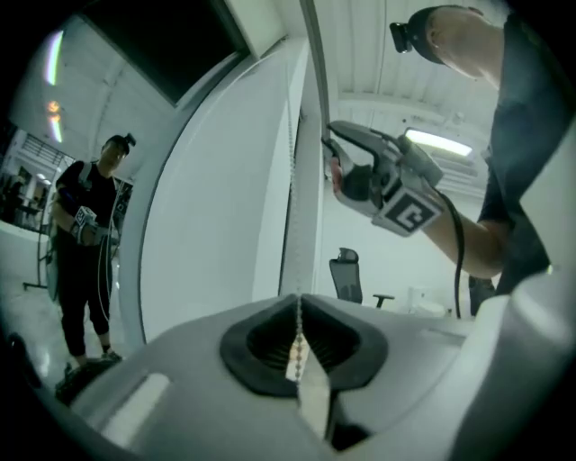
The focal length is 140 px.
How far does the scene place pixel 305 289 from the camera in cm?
88.9

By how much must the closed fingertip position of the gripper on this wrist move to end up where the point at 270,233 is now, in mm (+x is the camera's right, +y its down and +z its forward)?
(-39, -46, 74)

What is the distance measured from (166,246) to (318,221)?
93.5 centimetres

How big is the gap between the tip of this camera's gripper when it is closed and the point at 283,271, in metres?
0.88

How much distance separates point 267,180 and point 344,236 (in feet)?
7.70

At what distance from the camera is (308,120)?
3.975 ft

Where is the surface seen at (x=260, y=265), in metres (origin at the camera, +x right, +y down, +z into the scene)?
(-0.039, 0.045, 0.158)

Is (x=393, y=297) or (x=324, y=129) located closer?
(x=393, y=297)

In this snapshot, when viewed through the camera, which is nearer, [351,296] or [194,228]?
[194,228]

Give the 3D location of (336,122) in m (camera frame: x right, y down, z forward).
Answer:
(0.059, -0.145, 0.154)

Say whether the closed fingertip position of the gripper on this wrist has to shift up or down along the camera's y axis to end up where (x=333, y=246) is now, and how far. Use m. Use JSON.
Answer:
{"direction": "down", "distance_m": 0.267}

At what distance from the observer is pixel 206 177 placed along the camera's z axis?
195 mm

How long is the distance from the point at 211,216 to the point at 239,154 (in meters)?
0.11

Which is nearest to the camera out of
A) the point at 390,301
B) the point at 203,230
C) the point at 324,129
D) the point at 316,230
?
the point at 203,230

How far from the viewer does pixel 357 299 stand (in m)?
1.35

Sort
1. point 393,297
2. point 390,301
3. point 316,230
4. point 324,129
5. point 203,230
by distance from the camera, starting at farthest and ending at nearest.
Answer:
point 390,301 → point 324,129 → point 393,297 → point 316,230 → point 203,230

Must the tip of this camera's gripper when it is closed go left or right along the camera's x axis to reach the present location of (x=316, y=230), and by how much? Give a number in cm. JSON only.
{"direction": "right", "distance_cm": 15.9}

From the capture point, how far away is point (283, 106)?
20.1 cm

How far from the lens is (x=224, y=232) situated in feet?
0.54

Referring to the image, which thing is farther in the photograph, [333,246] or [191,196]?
[333,246]

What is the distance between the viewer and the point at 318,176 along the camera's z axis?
104.3 cm

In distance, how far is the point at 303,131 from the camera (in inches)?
46.69

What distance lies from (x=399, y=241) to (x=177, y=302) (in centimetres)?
282.2

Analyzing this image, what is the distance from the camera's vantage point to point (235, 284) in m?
0.15

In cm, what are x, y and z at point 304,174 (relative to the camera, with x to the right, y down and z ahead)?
(9.6, -44.7, 107.3)

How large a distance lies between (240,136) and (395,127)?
2.20 m

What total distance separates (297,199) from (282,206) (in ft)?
2.75
